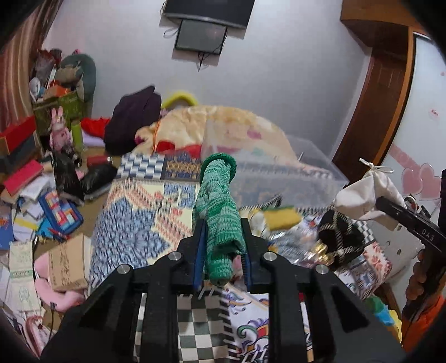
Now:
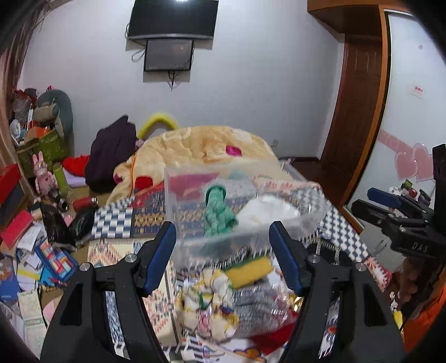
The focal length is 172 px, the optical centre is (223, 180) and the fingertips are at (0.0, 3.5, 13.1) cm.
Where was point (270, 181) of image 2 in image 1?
[290, 161]
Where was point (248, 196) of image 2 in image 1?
[273, 166]
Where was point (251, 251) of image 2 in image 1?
[280, 202]
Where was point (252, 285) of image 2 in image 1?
[284, 230]
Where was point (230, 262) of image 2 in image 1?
[263, 205]
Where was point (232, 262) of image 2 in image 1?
[265, 206]
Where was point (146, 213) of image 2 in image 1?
[178, 161]
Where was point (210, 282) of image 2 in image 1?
[248, 218]
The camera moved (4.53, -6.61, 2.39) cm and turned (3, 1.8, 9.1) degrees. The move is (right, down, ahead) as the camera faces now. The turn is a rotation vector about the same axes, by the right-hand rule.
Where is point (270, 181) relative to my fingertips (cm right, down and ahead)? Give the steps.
Match in image 1: (290, 161)
Lens distortion: too large to triangulate
Depth: about 37.5 cm
Right of the camera: about 10.5 cm
Down from the camera: about 0.1 cm
From the fingertips = (right, down, depth) - fingertips = (10.5, 0.1, 37.5) - (0.0, 3.5, 13.1) = (10.5, -3.4, 24.4) cm
Between the fingers? no
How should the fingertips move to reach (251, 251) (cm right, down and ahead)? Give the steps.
Match in image 1: (280, 202)
Lens distortion: too large to triangulate
Depth: about 22.2 cm
Right of the camera: about 3.8 cm
Down from the camera: about 9.9 cm
From the fingertips = (right, down, depth) - fingertips = (3.8, 9.9, 22.2) - (0.0, 3.5, 13.1) = (3.8, 6.4, 9.1) cm
Between the fingers? no
